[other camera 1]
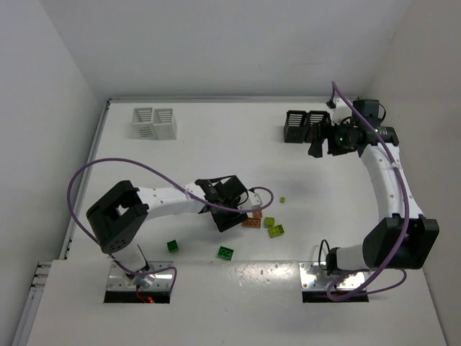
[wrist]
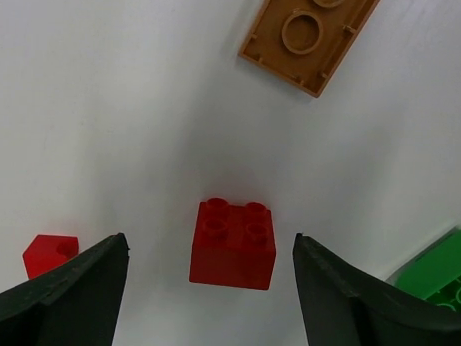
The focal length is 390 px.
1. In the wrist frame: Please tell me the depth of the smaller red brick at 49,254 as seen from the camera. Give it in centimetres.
16.8 centimetres.
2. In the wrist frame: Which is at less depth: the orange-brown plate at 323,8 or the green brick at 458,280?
The orange-brown plate.
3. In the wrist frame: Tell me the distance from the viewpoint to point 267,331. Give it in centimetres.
20.4 centimetres.
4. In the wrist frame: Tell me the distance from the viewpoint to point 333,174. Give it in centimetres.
16.3 centimetres.
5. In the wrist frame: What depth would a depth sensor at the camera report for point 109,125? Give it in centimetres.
15.6 centimetres.
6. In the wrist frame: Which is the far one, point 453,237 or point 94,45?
Point 453,237.
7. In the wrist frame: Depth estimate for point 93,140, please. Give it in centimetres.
15.9 centimetres.
